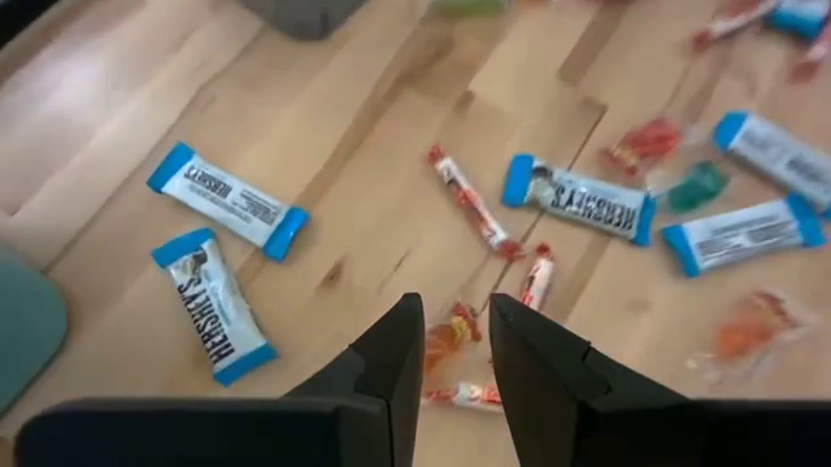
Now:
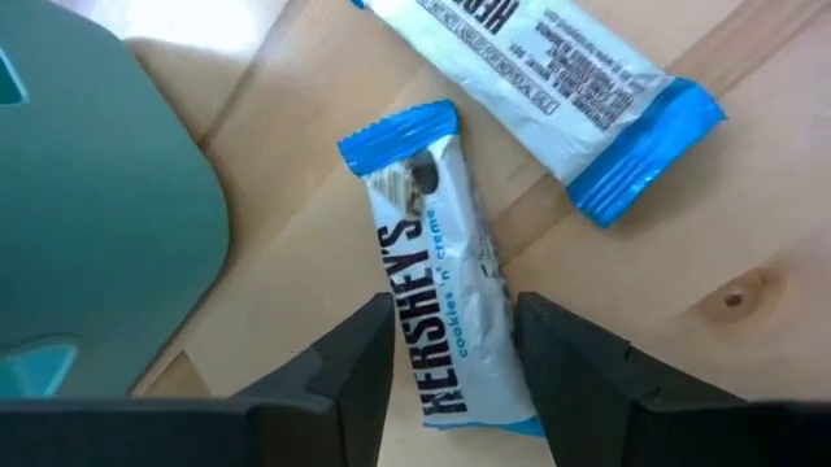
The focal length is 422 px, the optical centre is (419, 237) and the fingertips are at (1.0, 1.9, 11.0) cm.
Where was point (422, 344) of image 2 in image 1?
[208, 329]
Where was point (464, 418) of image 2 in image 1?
[234, 356]
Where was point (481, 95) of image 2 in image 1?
[222, 220]
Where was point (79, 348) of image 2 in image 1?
out of view
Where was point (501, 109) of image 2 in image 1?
[232, 224]
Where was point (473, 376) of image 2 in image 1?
[235, 332]
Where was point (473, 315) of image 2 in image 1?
[231, 307]
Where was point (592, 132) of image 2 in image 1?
[267, 227]
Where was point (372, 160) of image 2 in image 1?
[171, 258]
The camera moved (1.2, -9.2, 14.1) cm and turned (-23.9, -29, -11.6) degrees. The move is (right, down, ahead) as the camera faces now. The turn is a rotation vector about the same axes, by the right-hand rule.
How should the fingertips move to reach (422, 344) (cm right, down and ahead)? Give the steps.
In image 1: (208, 329)
Lens distortion: small
With the camera's turn undone = (208, 329) rotated by (23.9, 29, 11.6) degrees = (442, 128)
Disparity in y = 128 − 344 = -216 px
Pixels from centre = 128 − 237 = -109 px
Depth = (focal length × move down − pixels from centre × move ahead) / disparity = (422 × (-9.2) − (-109) × 14.1) / (-216) = (-3882.4 − (-1536.9)) / (-216) = -2345.5 / (-216) = 10.9 cm
Right of the camera = (x − centre x) × depth / focal length = (422 − 419) × 10.9 / 422 = 0.1 cm
Down from the camera = (y − centre y) × depth / focal length = (344 − 237) × 10.9 / 422 = 2.8 cm
Offset = (right, down, depth) − fingertips = (0.1, 2.8, 10.9) − (1.0, 1.9, 11.0) = (-0.9, 0.9, -0.1) cm
Would closing now pinch that exact spot? yes
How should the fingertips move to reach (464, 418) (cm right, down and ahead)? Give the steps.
In image 1: (234, 356)
Lens distortion: small
With the camera's turn undone = (234, 356) rotated by (23.9, 29, 11.6) degrees = (460, 157)
Disparity in y = 157 − 418 = -261 px
Pixels from centre = 157 − 237 = -80 px
Depth = (focal length × move down − pixels from centre × move ahead) / disparity = (422 × (-9.2) − (-80) × 14.1) / (-261) = (-3882.4 − (-1128)) / (-261) = -2754.4 / (-261) = 10.6 cm
Right of the camera = (x − centre x) × depth / focal length = (464 − 419) × 10.6 / 422 = 1.1 cm
Down from the camera = (y − centre y) × depth / focal length = (418 − 237) × 10.6 / 422 = 4.5 cm
Offset = (right, down, depth) − fingertips = (1.1, 4.5, 10.6) − (1.0, 1.9, 11.0) = (0.1, 2.6, -0.4) cm
Would closing now pinch that exact spot? no
